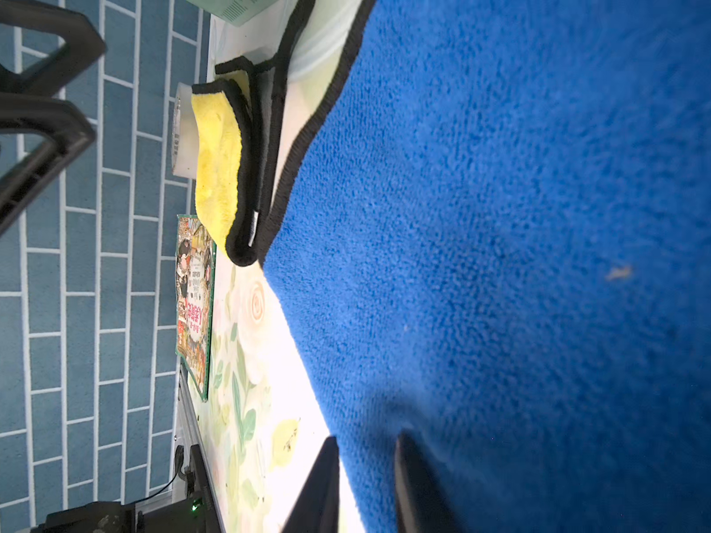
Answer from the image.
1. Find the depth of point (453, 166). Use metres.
~0.082 metres.
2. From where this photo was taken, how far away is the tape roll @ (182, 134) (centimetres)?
~33.6 centimetres.
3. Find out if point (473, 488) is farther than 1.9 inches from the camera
Yes.
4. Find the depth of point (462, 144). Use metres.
~0.081 metres.
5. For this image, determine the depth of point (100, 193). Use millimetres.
~472 millimetres.
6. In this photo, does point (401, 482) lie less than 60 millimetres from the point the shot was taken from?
No.
